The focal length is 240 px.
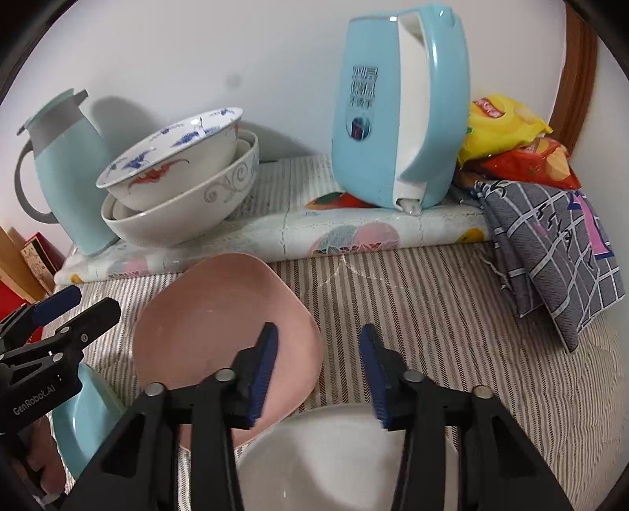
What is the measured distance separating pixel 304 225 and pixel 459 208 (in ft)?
0.53

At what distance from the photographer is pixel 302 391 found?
15.4cm

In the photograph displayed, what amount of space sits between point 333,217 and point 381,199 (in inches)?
2.23

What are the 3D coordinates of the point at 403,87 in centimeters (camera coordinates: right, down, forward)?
(6.7, -14.2, 14.4)

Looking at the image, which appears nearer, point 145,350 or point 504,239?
point 145,350

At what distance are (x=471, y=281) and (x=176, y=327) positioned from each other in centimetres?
28.0

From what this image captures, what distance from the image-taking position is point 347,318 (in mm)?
190

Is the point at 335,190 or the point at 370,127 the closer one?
the point at 370,127

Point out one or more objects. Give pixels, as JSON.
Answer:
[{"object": "folded grey checked cloth", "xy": [550, 244]}, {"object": "white plate", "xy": [322, 463]}]

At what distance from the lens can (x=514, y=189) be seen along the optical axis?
179 mm

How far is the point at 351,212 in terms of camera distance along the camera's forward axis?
22.5cm

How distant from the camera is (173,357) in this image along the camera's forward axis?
0.17 metres

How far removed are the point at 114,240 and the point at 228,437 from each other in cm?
34.6

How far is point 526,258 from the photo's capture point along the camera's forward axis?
0.16 metres

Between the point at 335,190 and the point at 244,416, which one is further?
the point at 335,190

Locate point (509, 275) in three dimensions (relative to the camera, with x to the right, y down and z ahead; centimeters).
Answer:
(18.2, 0.7, 18.0)

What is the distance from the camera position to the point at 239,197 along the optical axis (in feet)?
0.69

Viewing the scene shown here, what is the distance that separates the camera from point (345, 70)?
0.567 ft
